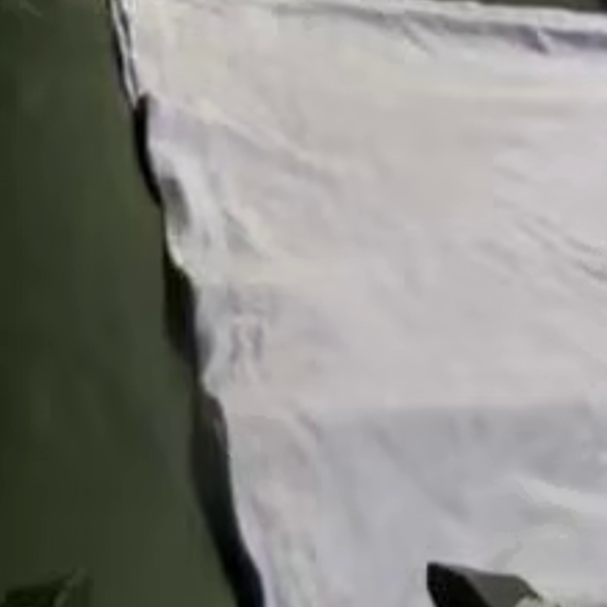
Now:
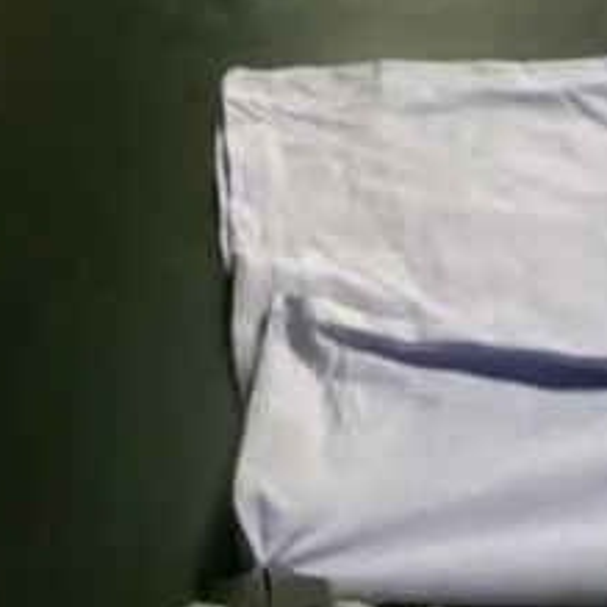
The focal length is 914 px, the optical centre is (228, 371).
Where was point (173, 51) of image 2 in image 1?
out of view
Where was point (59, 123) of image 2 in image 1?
out of view
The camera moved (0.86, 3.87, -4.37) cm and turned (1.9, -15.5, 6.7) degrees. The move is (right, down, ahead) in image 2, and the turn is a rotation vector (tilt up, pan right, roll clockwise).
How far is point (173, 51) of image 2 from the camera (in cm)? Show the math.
Match in image 1: out of view, so can't triangulate
Depth by eye: about 48.2 cm
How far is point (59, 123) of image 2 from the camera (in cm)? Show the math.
Match in image 1: out of view, so can't triangulate
Depth by eye: about 43.8 cm
